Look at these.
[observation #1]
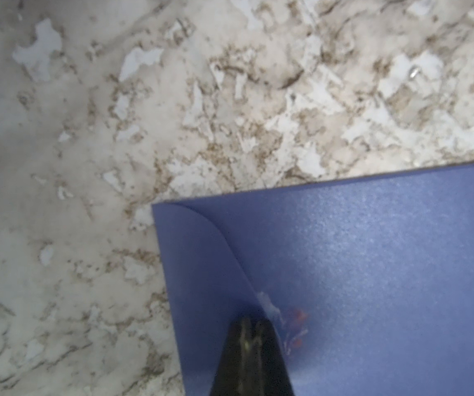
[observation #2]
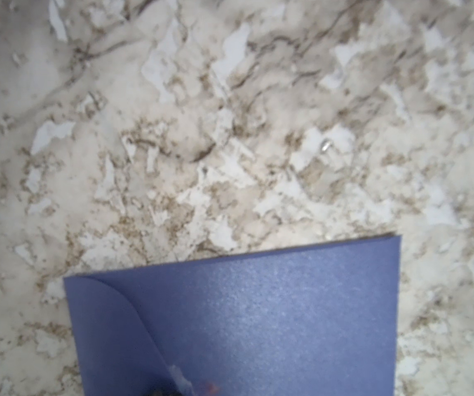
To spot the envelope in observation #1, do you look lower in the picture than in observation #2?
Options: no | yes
no
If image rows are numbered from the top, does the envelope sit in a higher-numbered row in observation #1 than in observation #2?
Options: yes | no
no
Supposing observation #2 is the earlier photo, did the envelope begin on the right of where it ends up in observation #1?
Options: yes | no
no
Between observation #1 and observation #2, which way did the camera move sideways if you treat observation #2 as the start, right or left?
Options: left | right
left
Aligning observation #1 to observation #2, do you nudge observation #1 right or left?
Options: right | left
left
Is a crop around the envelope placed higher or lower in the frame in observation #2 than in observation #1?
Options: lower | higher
lower
